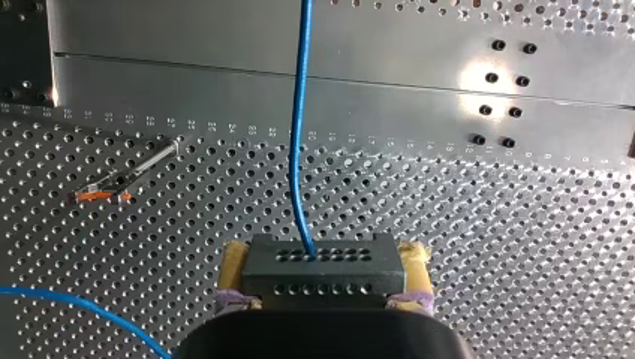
<question>Estimate depth: the spot at pixel (192, 38). Use a full sentence.</question>
<answer>The spot at pixel (192, 38) sits 16.5 in from the camera.</answer>
<question>Estimate depth: the spot at pixel (469, 15). Use a full sentence.</question>
<answer>The spot at pixel (469, 15) sits 16.4 in from the camera.</answer>
<question>Estimate depth: the spot at pixel (141, 50). Use a full sentence.</question>
<answer>The spot at pixel (141, 50) sits 16.6 in from the camera.</answer>
<question>Estimate depth: the spot at pixel (274, 32). Use a full sentence.</question>
<answer>The spot at pixel (274, 32) sits 16.5 in from the camera.</answer>
<question>Estimate depth: the spot at pixel (250, 145). Use a full sentence.</question>
<answer>The spot at pixel (250, 145) sits 17.8 in from the camera.</answer>
<question>Estimate depth: the spot at pixel (438, 124). Use a full sentence.</question>
<answer>The spot at pixel (438, 124) sits 17.6 in from the camera.</answer>
<question>Quick sanity check: the spot at pixel (481, 45) more than 40 in out from the camera? Return a boolean.</question>
<answer>false</answer>
